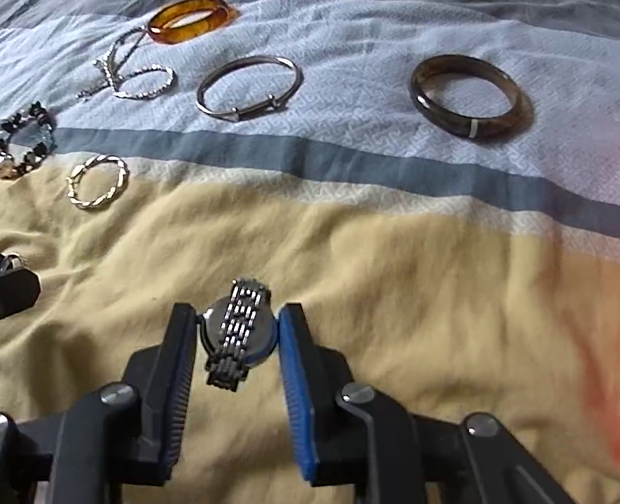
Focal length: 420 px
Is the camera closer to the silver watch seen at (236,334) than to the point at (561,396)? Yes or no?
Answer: Yes
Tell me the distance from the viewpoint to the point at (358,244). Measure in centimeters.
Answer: 18.6 cm
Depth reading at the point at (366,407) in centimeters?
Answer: 8.1 cm
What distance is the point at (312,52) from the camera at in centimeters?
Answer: 27.0 cm
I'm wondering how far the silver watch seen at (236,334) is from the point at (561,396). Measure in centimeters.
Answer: 12.9 cm
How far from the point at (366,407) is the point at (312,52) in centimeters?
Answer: 25.4 cm
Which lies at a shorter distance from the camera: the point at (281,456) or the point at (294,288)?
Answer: The point at (281,456)
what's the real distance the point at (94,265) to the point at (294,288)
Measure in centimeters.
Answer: 10.5 cm
